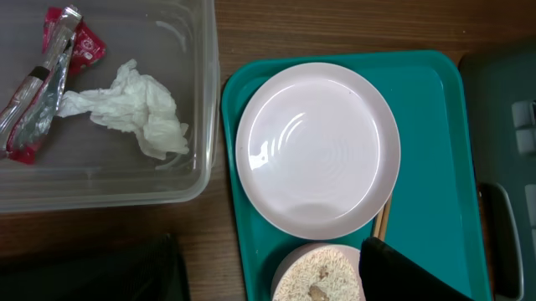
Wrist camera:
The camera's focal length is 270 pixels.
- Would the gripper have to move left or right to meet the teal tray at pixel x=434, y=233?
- right
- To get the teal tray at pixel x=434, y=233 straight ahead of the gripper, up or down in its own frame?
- down
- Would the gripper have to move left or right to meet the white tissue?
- left
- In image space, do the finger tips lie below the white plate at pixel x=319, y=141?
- yep
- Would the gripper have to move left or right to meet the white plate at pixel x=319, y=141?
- right
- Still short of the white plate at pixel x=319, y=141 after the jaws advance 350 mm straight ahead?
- nope
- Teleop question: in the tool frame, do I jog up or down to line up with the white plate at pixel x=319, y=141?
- down
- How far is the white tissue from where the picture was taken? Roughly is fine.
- 226 mm
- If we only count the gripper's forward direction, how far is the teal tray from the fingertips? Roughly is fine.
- 191 mm
